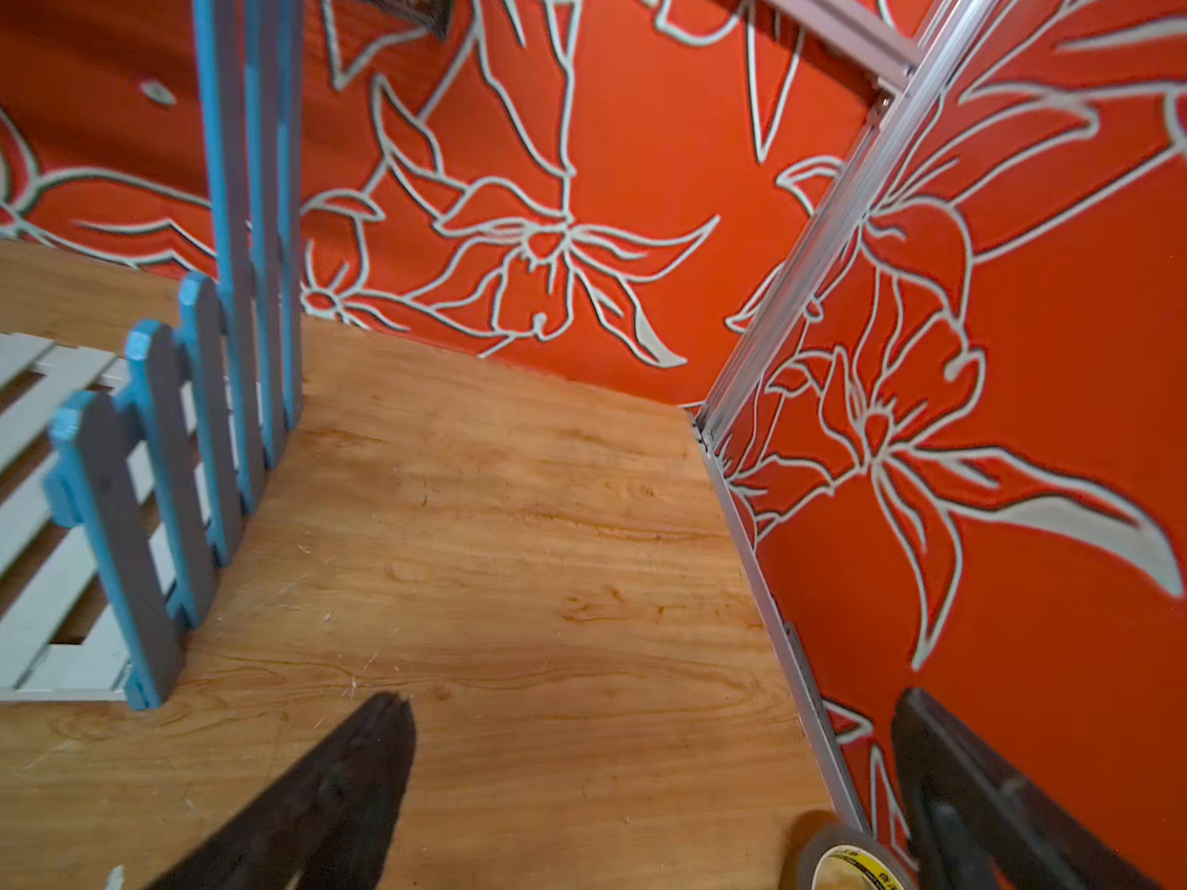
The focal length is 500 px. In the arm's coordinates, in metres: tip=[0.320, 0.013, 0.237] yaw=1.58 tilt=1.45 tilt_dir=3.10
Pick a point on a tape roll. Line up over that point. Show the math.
Tape roll: at (849, 859)
Where the gripper would land: below the picture
Gap right in the picture ≈ 0.228 m
Gap up in the picture ≈ 0.070 m
Picture right, in the arm's axes = (cos(yaw), sin(yaw)) = (cos(1.58), sin(1.58)) = (-0.009, 1.000)
Picture up, in the arm's axes = (-sin(yaw), cos(yaw)) = (-1.000, -0.009)
Move = gap right × picture right + gap up × picture up = 0.228 × (-0.009, 1.000) + 0.070 × (-1.000, -0.009) = (-0.072, 0.227) m
Goal = tip + move = (0.320, 0.013) + (-0.072, 0.227) = (0.248, 0.240) m
Length of the move = √((-0.072)² + 0.227²) = 0.238 m
Lined up before the move (within 0.02 m)? 0.238 ≥ 0.02, so no
